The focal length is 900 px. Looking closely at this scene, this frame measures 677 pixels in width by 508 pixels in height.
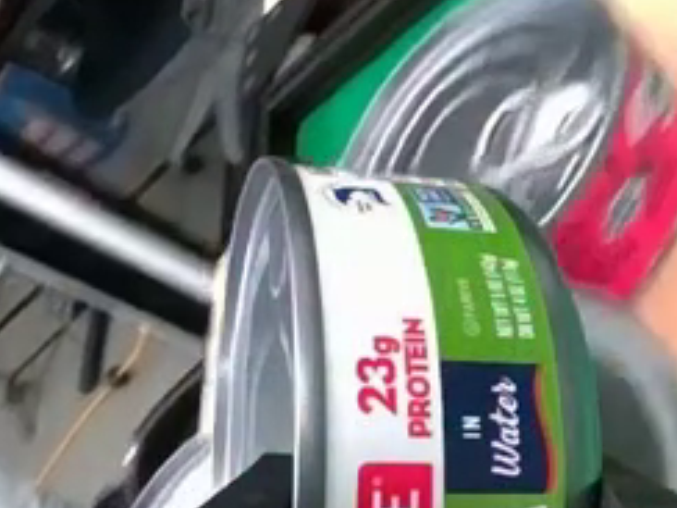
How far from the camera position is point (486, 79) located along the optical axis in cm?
21.0

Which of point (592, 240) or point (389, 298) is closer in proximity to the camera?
point (389, 298)

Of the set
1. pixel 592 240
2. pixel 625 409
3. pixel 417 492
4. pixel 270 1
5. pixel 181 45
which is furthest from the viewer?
pixel 181 45

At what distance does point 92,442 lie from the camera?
247.2 centimetres

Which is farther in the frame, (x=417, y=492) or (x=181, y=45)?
(x=181, y=45)

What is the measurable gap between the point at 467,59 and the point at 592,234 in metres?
0.06

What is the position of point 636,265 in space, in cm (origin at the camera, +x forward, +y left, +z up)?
(18.2, -6.1, -0.2)

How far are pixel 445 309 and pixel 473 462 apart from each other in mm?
17

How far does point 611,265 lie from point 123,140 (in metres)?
2.79

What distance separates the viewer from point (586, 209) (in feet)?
0.57

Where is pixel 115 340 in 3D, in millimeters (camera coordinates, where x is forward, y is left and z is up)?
(2649, 654, -256)

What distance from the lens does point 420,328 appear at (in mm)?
95

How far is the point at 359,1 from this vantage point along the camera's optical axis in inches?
17.03

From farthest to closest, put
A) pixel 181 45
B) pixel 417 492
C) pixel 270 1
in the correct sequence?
pixel 181 45 > pixel 270 1 > pixel 417 492

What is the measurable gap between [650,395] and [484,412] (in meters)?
0.05

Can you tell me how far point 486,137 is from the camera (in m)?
0.20

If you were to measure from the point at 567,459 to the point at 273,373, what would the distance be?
0.175 feet

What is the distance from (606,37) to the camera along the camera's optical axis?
184mm

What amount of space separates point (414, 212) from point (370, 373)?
24 mm

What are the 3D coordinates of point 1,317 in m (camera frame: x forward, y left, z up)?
(3.570, 1.327, -0.256)

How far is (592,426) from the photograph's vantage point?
0.10 metres

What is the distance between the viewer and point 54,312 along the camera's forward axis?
315.8 centimetres

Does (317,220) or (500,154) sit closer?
(317,220)
